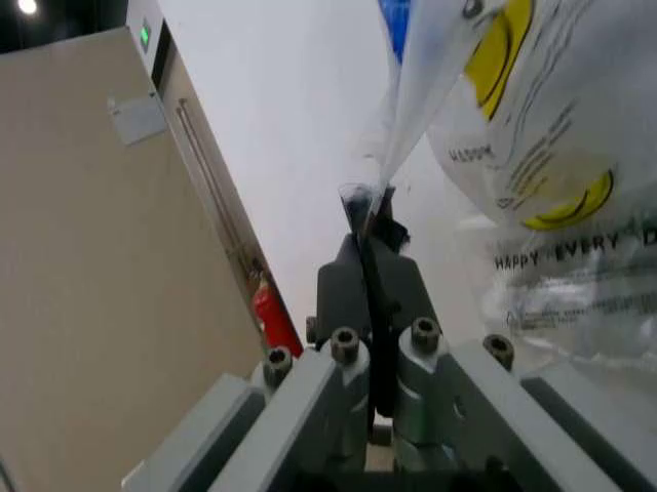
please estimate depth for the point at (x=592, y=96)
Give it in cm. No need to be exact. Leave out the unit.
34

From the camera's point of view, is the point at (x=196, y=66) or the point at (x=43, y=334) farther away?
point at (x=43, y=334)

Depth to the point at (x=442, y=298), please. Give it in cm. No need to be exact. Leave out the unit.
61

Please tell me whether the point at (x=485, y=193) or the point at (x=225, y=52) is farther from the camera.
point at (x=225, y=52)

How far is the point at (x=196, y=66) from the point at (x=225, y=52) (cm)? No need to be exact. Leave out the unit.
16

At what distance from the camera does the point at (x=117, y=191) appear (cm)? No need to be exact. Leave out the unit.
188

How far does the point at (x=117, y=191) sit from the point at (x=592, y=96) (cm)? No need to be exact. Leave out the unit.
213

